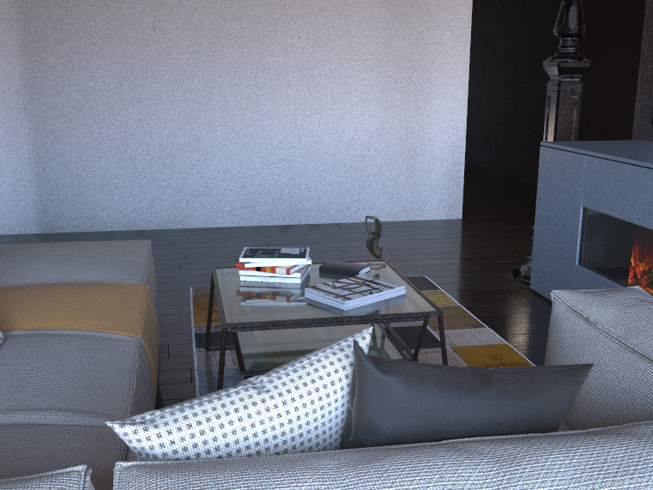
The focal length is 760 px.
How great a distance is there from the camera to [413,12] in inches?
236

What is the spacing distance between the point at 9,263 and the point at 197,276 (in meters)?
1.43

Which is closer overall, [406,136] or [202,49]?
[202,49]

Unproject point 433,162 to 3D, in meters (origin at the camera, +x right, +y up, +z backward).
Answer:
(0.88, 0.68, -6.29)

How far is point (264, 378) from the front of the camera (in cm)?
129

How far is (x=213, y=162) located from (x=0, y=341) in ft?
12.5

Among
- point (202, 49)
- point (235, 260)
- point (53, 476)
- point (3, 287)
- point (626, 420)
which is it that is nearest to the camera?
point (53, 476)

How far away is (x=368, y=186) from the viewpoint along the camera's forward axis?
20.4 ft

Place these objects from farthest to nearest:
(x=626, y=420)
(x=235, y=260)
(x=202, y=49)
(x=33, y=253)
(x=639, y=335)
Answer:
(x=202, y=49)
(x=235, y=260)
(x=33, y=253)
(x=639, y=335)
(x=626, y=420)

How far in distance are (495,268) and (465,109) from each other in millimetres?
1890

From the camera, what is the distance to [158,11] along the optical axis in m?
5.64

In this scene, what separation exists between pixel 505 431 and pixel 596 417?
47cm

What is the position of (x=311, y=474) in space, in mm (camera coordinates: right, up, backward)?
(-21, -324, -1066)

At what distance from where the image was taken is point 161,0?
562 cm

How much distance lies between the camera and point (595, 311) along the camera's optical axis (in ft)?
6.12

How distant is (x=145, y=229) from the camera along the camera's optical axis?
19.6 feet

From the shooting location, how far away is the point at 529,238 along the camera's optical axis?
5.67m

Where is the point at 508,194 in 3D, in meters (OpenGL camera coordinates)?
(1.84, 0.51, -7.72)

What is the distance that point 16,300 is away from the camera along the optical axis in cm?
271

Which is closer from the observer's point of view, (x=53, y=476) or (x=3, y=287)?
(x=53, y=476)

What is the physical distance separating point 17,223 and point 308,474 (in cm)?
527

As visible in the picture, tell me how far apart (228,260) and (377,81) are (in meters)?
2.03

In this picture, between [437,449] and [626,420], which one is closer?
[437,449]
